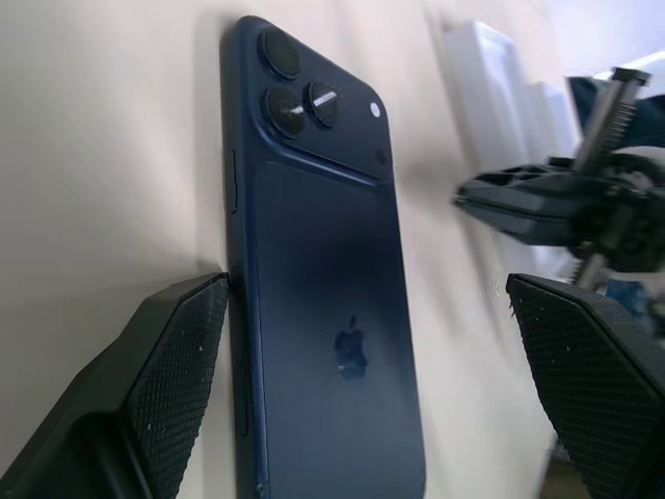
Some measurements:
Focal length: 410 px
**Question:** What distance separates pixel (114,127) from the camera?
**Answer:** 0.091 metres

**Question:** how far apart pixel (512,128) and pixel (369,42)
**Answer:** 0.165 metres

**Question:** I'd like to know how much farther pixel (512,128) is than pixel (303,135) from where the camera is.
**Answer:** 0.179 metres

**Question:** Which has the larger depth value, pixel (476,255) or pixel (369,42)?
**Answer:** pixel (476,255)

**Question:** Is pixel (356,381) nearer than 0.06 metres to the camera or not? Answer yes or no.
**Answer:** no

